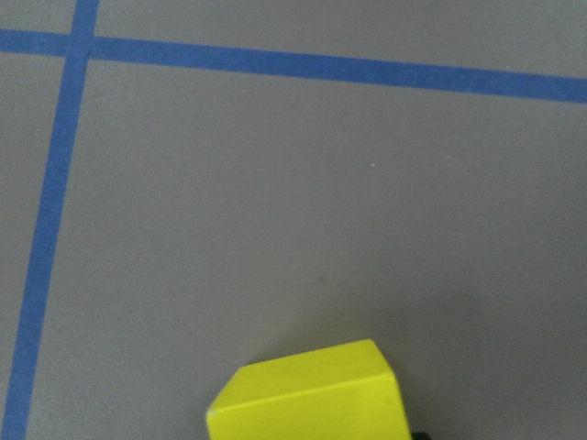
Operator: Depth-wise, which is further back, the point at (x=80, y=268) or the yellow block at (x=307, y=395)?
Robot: It's the point at (x=80, y=268).
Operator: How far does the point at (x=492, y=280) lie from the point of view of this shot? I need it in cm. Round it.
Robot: Close to 16 cm.
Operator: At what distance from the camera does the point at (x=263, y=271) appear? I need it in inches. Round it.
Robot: It's roughly 7 in from the lens.
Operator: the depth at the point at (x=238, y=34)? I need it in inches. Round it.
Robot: Depth: 7 in.
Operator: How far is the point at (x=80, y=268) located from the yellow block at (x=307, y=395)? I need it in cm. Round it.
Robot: Looks like 11 cm.
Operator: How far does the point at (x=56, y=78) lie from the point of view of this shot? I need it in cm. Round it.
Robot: Estimated at 18 cm.
